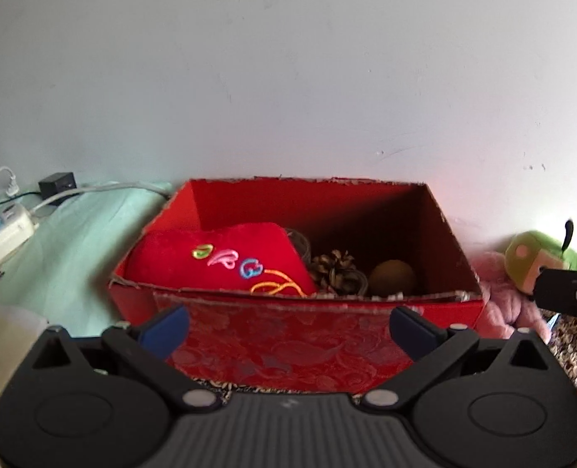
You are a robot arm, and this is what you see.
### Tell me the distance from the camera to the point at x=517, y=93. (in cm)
Estimated at 26.0 cm.

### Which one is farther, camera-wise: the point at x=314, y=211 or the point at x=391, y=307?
The point at x=314, y=211 is further.

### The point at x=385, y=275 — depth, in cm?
Depth: 33.1 cm.

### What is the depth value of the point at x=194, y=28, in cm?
Roughly 28.1 cm from the viewpoint.

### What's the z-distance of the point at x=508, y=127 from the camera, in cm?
The point at x=508, y=127 sits about 28.5 cm away.

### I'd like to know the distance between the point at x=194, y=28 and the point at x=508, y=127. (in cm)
I'd say 38.2 cm.

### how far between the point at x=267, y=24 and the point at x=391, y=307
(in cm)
Roughly 29.7 cm.

